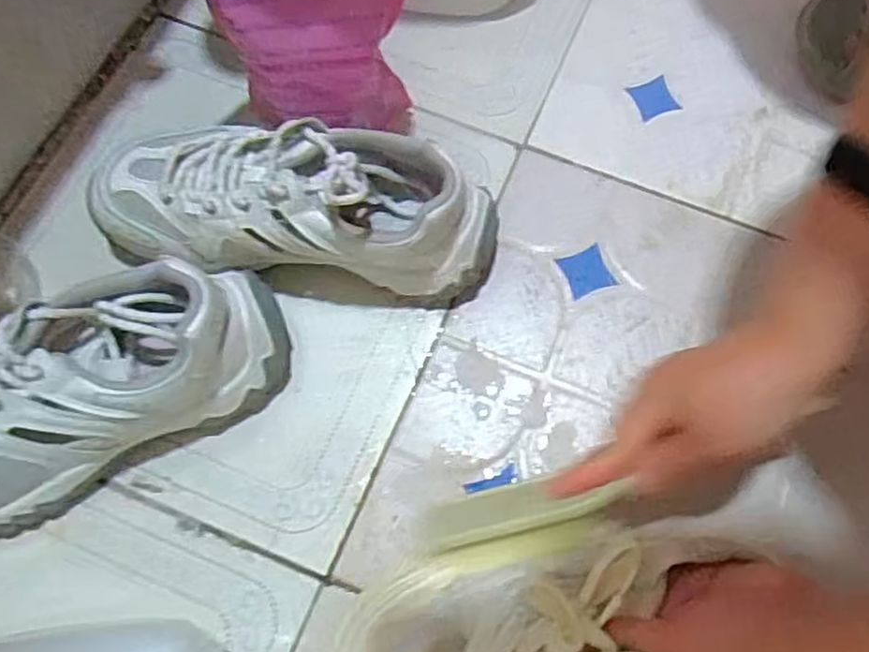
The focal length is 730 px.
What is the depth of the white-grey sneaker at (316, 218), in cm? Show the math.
Opposite edges: (92, 176), (498, 233)
Physical size across the line of sight ≈ 24.9 cm
Apparent size = √((498 − 92)² + (233 − 176)²) = 410 px
Depth = focal length × physical size / apparent size = 730 × 24.9 / 410 = 44.3 cm
